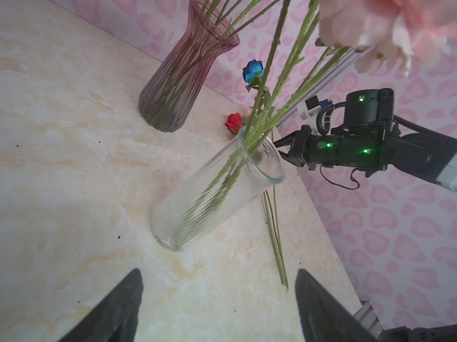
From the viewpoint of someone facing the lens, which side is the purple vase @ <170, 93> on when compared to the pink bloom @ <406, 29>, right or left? right
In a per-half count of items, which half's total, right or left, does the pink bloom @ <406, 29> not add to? left
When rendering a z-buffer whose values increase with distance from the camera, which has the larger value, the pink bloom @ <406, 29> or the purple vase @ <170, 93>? the purple vase
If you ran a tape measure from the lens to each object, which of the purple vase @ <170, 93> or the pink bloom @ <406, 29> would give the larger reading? the purple vase
